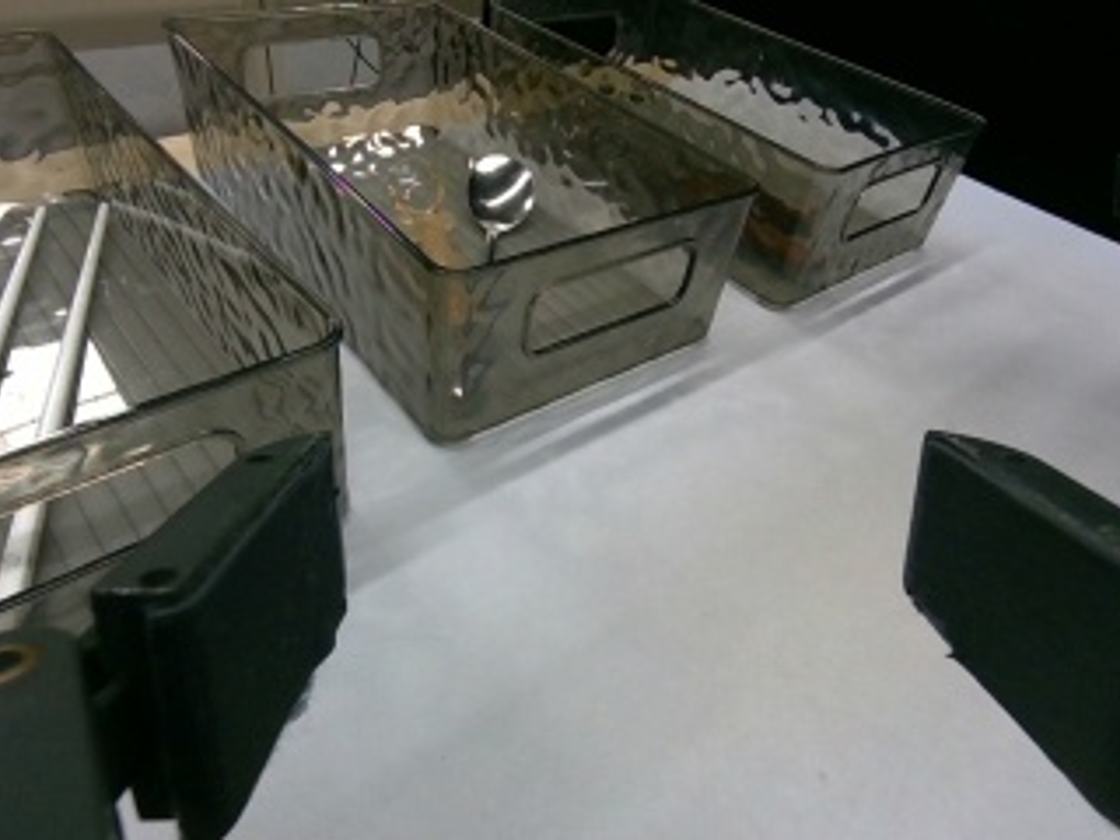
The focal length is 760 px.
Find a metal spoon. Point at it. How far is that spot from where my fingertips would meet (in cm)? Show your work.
Where the fingertips would meet: at (631, 471), depth: about 11.4 cm
Metal spoon: at (502, 183), depth: about 38.8 cm
Ahead = object depth - fingertip depth = 38.8 - 11.4 = 27.4 cm
Right of the fingertips: about -4.2 cm
Down from the fingertips: about -12.9 cm
Straight-line distance = sqrt(ahead^2 + right^2 + down^2) = sqrt(27.4^2 + (-4.2)^2 + (-12.9)^2) = 30.6 cm
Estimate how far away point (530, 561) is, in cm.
25.0
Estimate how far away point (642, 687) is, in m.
0.222
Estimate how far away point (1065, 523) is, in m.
0.071
